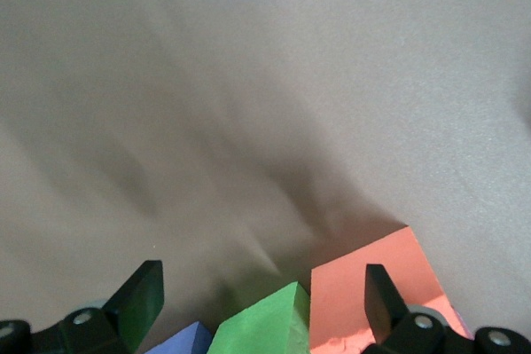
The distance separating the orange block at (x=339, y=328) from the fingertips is 40 mm.
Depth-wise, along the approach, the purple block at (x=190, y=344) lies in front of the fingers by 29 mm.
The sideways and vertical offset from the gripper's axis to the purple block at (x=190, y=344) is 46 mm left and 53 mm down.
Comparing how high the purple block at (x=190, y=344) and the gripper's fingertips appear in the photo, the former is lower.
